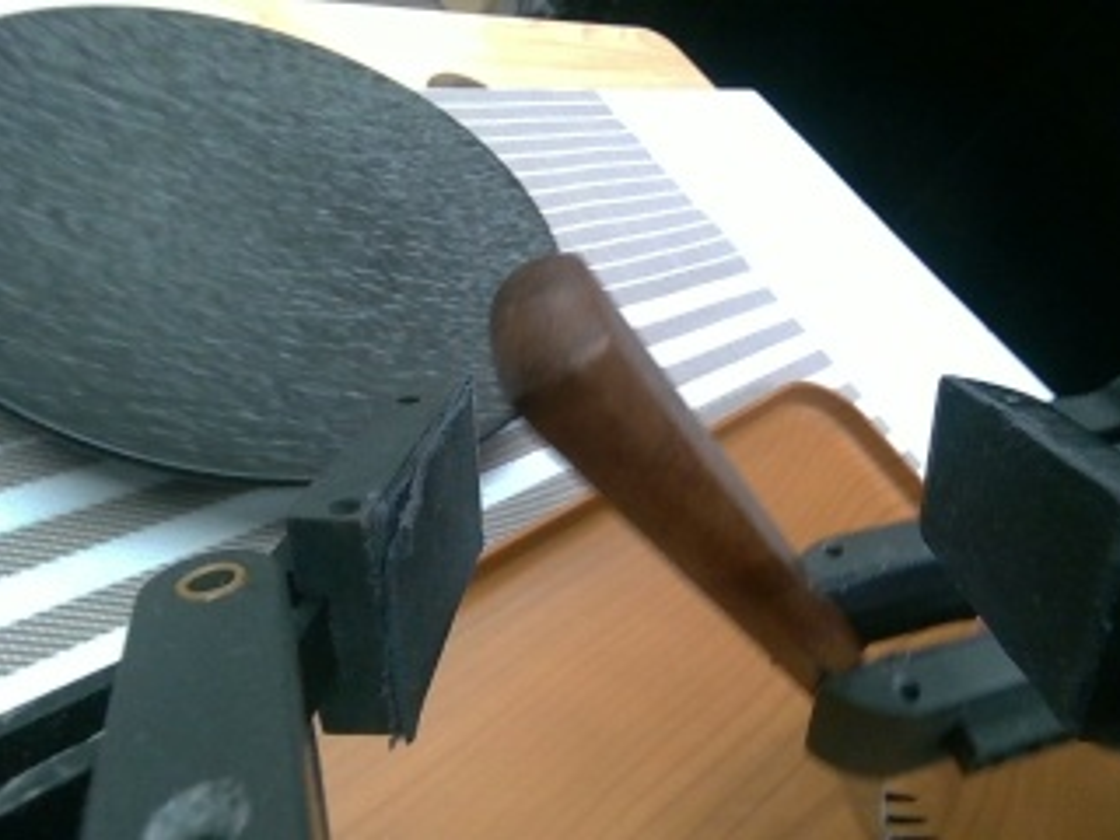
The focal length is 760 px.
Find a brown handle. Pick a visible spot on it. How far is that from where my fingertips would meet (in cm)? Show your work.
Where the fingertips would meet: pixel (694, 433), depth ≈ 11.2 cm
Brown handle: pixel (586, 386), depth ≈ 7.1 cm
Forward = object depth - fingertip depth = 7.1 - 11.2 = -4.1 cm
Right of the fingertips ≈ -1.4 cm
Down from the fingertips ≈ -0.5 cm
Total distance = √(forward² + right² + down²) = √((-4.1)² + (-1.4)² + (-0.5)²) = 4.4 cm
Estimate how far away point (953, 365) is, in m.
0.456
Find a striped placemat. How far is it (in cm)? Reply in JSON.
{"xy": [29, 526], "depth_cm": 18.3}
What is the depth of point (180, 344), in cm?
21.7
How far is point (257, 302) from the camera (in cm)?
24.1
